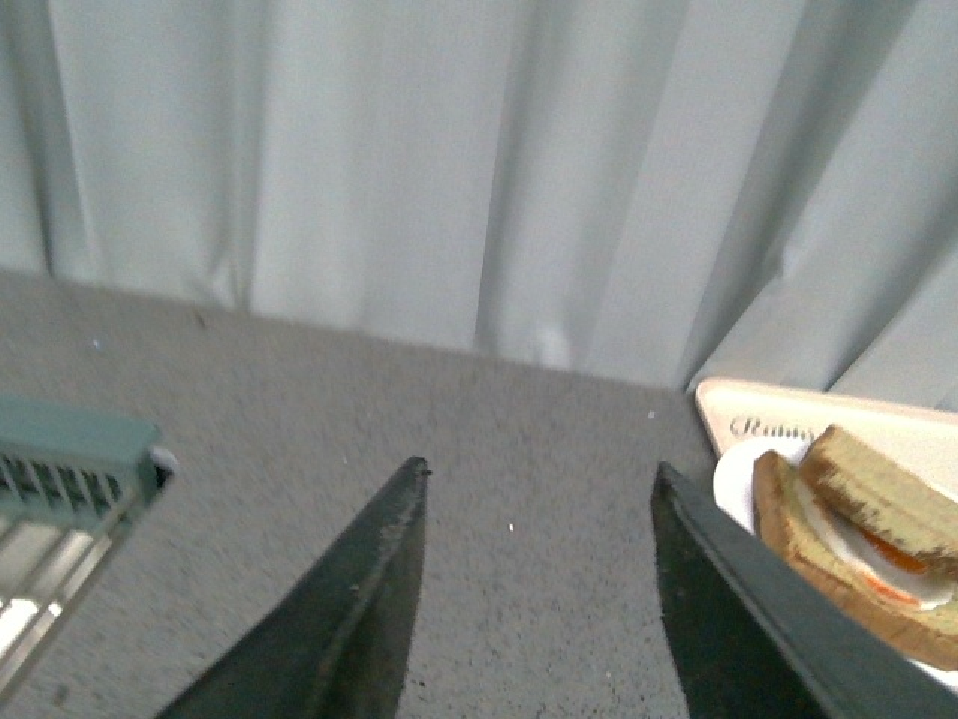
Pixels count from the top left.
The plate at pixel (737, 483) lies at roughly 18 in from the camera.
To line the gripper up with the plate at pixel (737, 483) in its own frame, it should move 7 in right and 9 in down.
